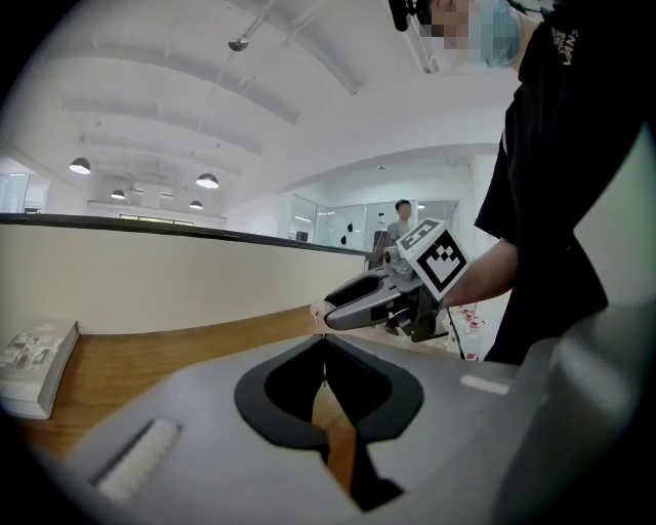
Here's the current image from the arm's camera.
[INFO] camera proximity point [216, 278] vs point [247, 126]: Point [216, 278]
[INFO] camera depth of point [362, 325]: 0.18 meters
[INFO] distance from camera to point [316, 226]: 4.29 meters
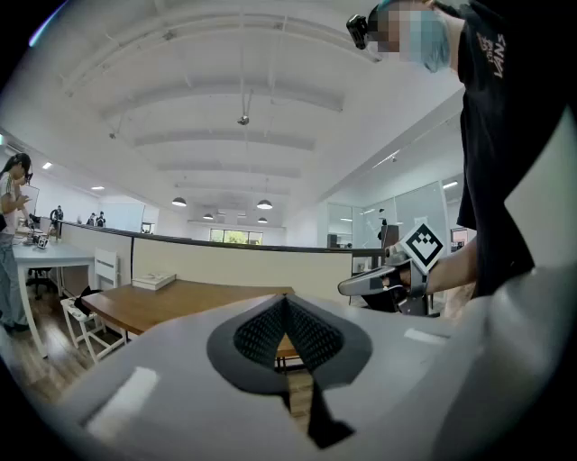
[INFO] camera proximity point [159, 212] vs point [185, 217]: Point [159, 212]
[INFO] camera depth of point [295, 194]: 5.32 meters
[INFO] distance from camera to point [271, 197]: 5.89 meters
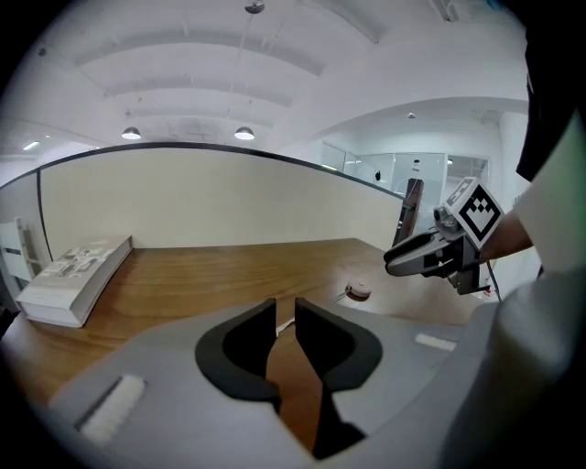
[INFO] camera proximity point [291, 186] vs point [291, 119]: Point [291, 186]
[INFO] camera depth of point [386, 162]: 3.01 meters
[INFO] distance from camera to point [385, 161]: 3.06 meters
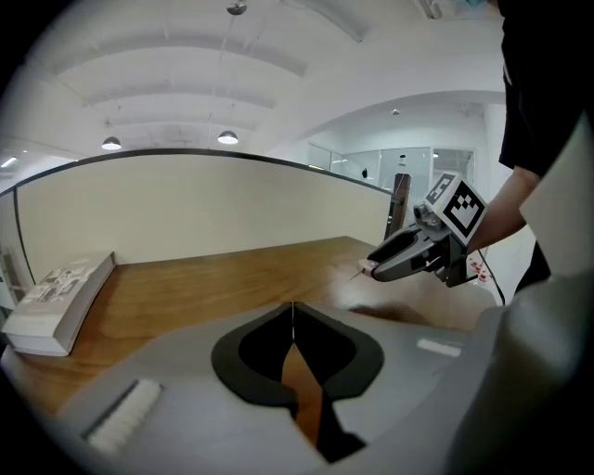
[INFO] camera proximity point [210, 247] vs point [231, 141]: Point [210, 247]
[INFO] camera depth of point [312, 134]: 2.53 meters
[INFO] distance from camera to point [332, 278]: 0.29 meters
